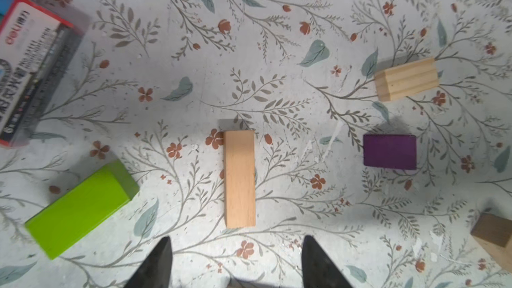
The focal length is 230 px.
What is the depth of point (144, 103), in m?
0.191
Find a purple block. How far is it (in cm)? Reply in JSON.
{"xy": [390, 151], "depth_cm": 21.4}
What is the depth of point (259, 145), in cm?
20.8
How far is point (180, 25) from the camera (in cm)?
19.7
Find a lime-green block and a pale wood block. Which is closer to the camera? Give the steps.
Lime-green block: at (65, 221), depth ≈ 15.3 cm
Pale wood block: at (408, 79), depth ≈ 22.2 cm
Comparison: 15.3 < 22.2
Answer: lime-green block
